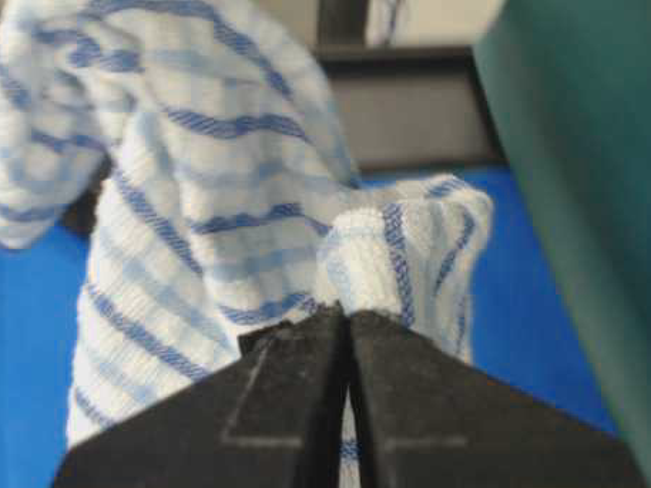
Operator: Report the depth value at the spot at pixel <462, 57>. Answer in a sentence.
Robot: Its depth is about 89.0 cm.
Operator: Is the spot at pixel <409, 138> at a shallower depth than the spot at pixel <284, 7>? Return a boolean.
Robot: True
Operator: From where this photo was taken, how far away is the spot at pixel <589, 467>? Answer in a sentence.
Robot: It's roughly 8.7 cm from the lens.
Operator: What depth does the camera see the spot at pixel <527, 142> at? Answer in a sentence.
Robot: That's 78.4 cm.
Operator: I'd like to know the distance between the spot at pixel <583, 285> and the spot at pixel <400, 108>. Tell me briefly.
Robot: Just about 24.8 cm.
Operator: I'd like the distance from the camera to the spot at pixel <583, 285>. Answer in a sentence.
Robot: I'd say 70.7 cm.
